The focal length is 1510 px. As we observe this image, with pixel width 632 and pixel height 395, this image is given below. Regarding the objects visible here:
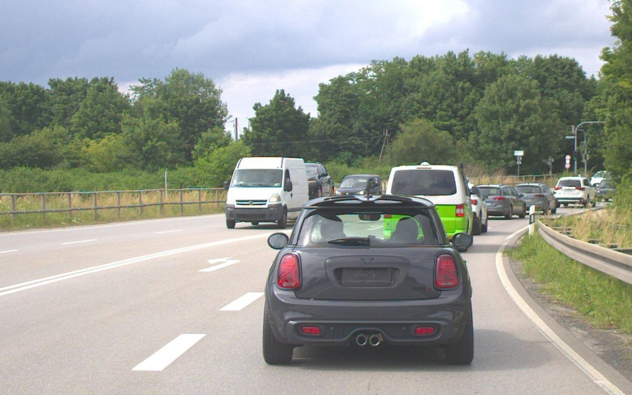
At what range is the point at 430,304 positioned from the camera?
1161cm

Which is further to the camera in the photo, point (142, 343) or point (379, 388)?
point (142, 343)

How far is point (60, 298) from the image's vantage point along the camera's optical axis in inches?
781

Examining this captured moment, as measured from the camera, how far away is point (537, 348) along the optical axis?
45.7ft

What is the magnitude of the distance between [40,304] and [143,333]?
395 centimetres

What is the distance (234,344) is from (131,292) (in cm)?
684

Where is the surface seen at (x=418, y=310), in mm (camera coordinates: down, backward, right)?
(862, -11629, 792)

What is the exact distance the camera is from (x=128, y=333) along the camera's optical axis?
50.6 ft

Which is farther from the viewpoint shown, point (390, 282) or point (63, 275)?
point (63, 275)

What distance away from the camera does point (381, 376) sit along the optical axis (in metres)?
11.9

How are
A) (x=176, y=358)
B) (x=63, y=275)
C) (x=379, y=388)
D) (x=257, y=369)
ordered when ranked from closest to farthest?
1. (x=379, y=388)
2. (x=257, y=369)
3. (x=176, y=358)
4. (x=63, y=275)

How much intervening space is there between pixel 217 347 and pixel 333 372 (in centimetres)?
218

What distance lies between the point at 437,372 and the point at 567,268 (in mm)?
11425

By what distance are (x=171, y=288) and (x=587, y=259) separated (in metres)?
5.95

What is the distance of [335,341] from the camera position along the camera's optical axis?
38.0 feet

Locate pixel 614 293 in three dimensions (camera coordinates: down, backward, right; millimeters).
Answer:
(1134, -17839, 3529)

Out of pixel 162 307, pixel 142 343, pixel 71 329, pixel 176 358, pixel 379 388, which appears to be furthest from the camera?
pixel 162 307

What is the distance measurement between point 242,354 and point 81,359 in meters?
1.45

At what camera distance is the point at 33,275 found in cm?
2514

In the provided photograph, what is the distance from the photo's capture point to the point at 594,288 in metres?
18.9

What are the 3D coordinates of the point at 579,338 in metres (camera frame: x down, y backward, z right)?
(1.37, -14.74, 2.57)

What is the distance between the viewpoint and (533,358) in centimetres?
1316

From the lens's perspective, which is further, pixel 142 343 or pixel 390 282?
pixel 142 343
